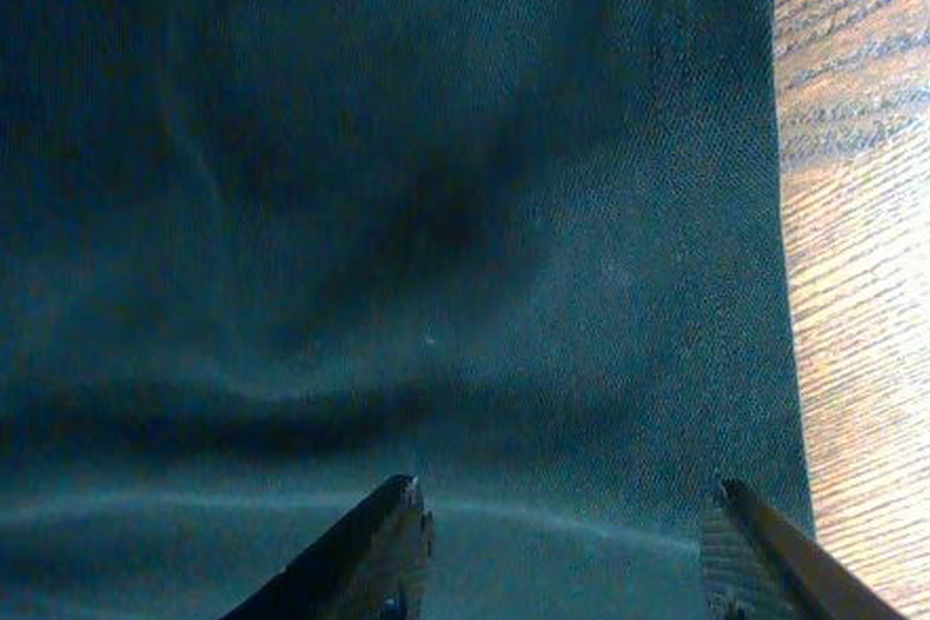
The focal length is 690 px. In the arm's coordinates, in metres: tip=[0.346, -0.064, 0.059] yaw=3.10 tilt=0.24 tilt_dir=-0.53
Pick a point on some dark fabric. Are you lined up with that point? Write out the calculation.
Dark fabric: at (338, 203)
Where the gripper would land: (627, 322)
Error right in the image ≈ -0.070 m
Error up in the image ≈ 0.024 m
Image right, in the arm's axes = (cos(yaw), sin(yaw)) = (cos(3.10), sin(3.10)) = (-0.999, 0.042)
Image up, in the arm's axes = (-sin(yaw), cos(yaw)) = (-0.042, -0.999)
Move = error right · image right + error up · image up = -0.070 · (-0.999, 0.042) + 0.024 · (-0.042, -0.999) = (0.069, -0.027) m
Goal = tip + move = (0.346, -0.064) + (0.069, -0.027) = (0.415, -0.091) m
Distance to move = √(0.069² + (-0.027)²) = 0.074 m
Lined up (within 0.02 m)? 0.074 ≥ 0.02, so no
